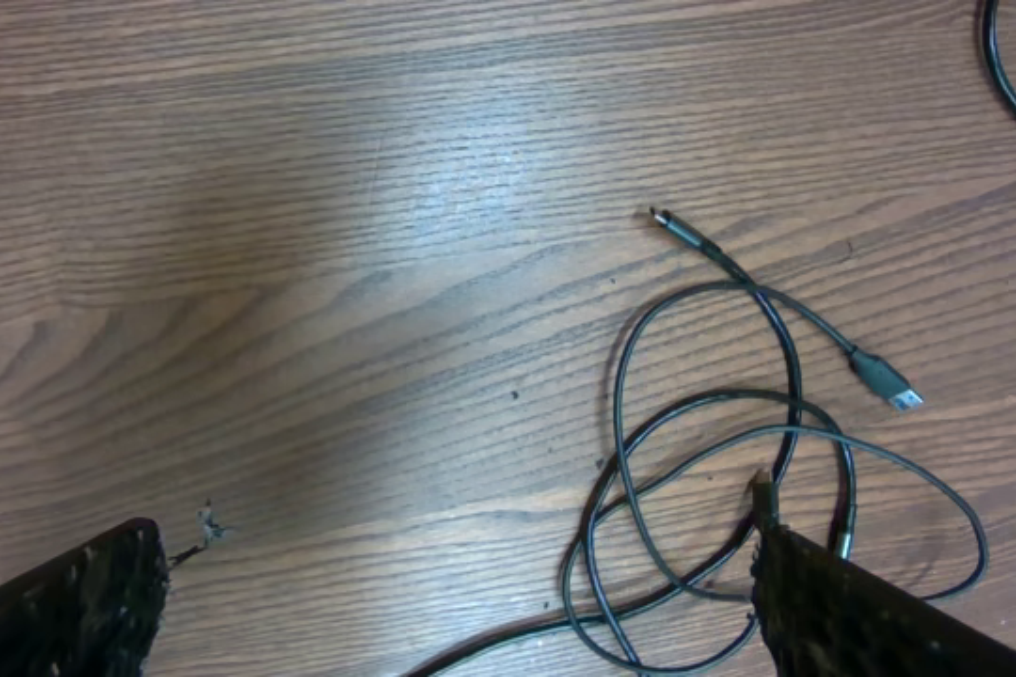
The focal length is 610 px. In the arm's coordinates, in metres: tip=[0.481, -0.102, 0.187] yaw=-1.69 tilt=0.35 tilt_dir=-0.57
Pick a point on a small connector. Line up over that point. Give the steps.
Small connector: at (873, 369)
Where the gripper would land: (399, 354)
Offset right in the picture ~ 0.244 m
Offset up in the picture ~ -0.009 m
Picture right, in the arm's axes = (cos(yaw), sin(yaw)) = (cos(-1.69), sin(-1.69)) = (-0.119, -0.993)
Picture up, in the arm's axes = (-sin(yaw), cos(yaw)) = (0.993, -0.119)
Move = offset right * picture right + offset up * picture up = 0.244 * (-0.119, -0.993) + (-0.009) * (0.993, -0.119) = (-0.038, -0.241) m
Goal = tip + move = (0.481, -0.102) + (-0.038, -0.241) = (0.443, -0.343) m
Distance to move = sqrt((-0.038)**2 + (-0.241)**2) = 0.244 m
Lined up to begin with (within 0.02 m)? 0.244 >= 0.02, so no
